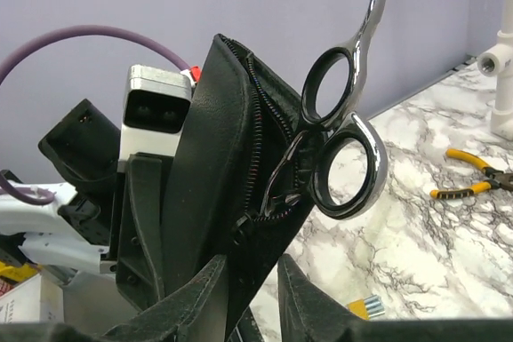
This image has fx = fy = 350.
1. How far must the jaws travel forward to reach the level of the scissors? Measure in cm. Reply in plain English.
Still 0.6 cm.
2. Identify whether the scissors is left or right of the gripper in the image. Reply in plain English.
The scissors? right.
